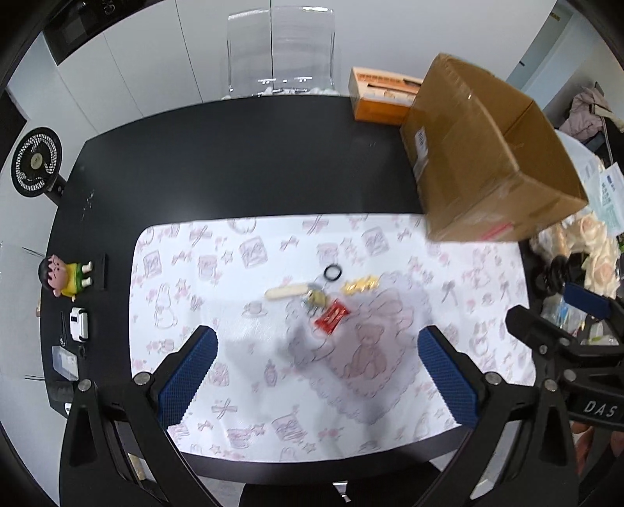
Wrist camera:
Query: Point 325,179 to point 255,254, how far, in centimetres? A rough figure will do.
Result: 17
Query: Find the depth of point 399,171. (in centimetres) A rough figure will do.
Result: 40
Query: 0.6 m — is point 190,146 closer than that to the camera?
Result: yes
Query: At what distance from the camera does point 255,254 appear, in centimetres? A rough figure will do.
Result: 34
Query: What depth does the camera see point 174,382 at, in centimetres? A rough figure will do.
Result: 7
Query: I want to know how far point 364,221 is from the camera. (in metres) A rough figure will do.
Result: 0.36
